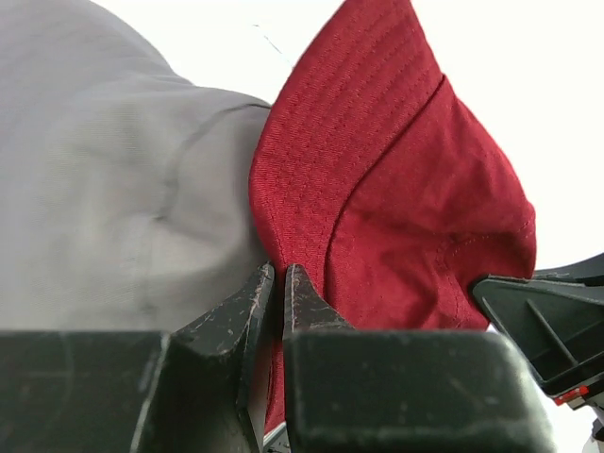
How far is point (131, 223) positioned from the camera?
14.5cm

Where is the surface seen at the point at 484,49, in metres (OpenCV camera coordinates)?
(0.366, -0.349, 0.708)

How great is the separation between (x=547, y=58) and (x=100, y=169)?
866mm

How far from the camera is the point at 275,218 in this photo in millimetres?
138

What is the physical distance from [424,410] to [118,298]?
5.30 inches

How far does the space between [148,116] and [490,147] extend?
16.0cm

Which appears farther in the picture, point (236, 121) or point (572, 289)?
point (572, 289)

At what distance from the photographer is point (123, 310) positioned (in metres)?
0.139

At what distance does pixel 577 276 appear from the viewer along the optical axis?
229 mm

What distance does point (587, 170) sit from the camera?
716 millimetres

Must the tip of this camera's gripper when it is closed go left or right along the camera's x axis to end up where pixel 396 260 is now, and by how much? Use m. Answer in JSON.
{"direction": "right", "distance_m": 0.057}

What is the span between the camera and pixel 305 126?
0.462ft

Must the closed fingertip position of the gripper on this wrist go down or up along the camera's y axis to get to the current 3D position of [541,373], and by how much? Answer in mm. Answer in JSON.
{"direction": "down", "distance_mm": 71}

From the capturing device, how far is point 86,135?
0.496 feet

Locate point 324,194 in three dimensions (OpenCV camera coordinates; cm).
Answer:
(1.2, -1.5, 15.4)

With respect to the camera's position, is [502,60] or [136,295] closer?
[136,295]

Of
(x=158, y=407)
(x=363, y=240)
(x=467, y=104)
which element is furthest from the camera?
(x=467, y=104)

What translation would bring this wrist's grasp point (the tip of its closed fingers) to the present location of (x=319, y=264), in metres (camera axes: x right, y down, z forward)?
(0.016, -0.002, 0.012)

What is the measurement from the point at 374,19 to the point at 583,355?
0.223 metres

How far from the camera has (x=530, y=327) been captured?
0.222 metres

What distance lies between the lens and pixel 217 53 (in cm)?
52.0

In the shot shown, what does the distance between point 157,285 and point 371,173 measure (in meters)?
0.100

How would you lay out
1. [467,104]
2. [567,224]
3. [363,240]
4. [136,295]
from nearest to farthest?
[136,295], [363,240], [567,224], [467,104]

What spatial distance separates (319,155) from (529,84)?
837 millimetres

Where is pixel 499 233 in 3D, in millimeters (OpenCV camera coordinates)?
(113, 2, 203)

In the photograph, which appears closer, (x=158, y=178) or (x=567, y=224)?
(x=158, y=178)

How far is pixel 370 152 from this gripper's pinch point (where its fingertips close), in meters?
0.064
